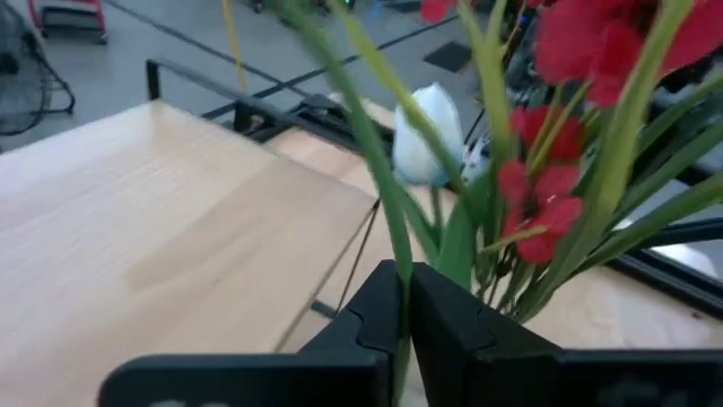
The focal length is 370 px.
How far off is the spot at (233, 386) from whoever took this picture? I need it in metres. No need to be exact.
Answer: 0.04m.
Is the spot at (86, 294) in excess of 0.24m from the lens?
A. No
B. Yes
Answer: A.
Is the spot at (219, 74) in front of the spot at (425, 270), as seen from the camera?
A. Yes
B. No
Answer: B.
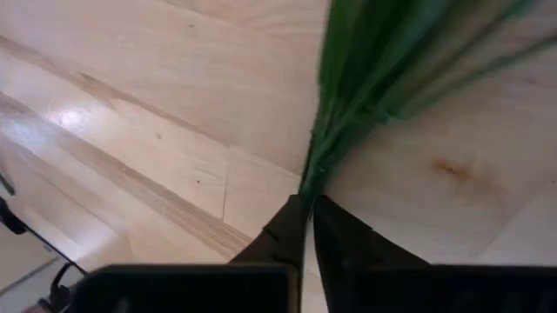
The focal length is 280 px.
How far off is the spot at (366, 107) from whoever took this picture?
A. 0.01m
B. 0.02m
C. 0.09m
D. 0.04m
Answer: C.
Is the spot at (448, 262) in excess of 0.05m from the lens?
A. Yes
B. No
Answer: A.
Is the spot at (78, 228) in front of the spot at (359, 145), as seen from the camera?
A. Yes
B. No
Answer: B.
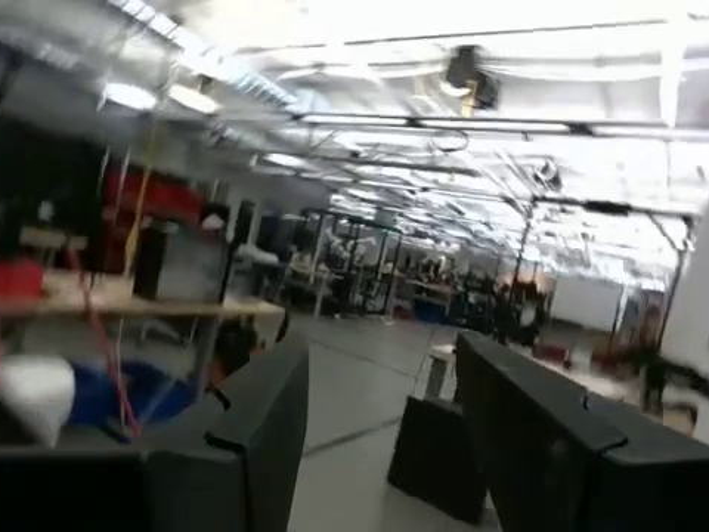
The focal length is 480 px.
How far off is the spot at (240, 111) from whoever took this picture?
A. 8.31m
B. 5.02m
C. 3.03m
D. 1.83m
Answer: B.
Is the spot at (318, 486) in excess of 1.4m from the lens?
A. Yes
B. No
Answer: A.
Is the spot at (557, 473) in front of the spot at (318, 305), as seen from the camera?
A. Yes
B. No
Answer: A.
